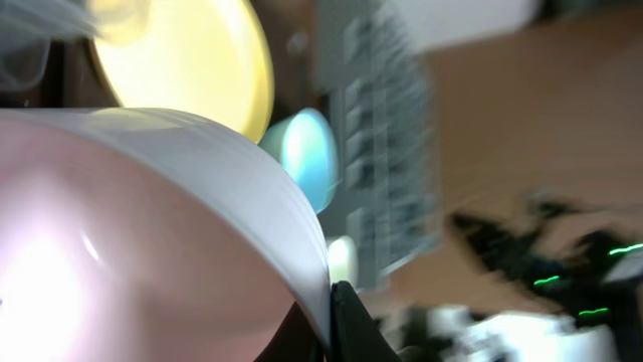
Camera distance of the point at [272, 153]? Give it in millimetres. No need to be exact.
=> Approximately 342 millimeters.
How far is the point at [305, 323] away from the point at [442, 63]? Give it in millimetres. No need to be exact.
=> Approximately 1107 millimeters.
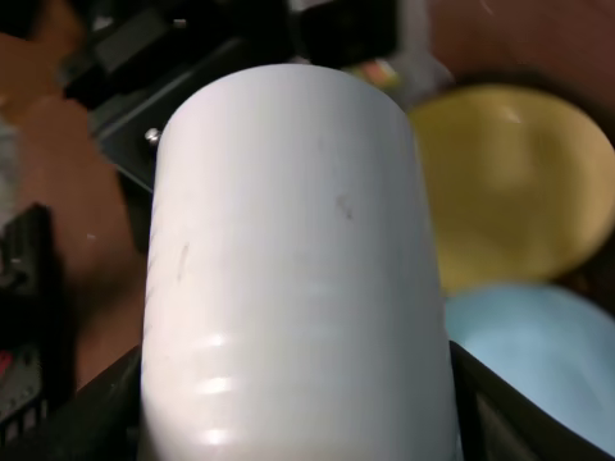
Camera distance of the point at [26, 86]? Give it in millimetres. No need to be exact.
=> Approximately 846 millimeters.
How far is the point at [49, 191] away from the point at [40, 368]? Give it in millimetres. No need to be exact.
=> Approximately 305 millimeters.
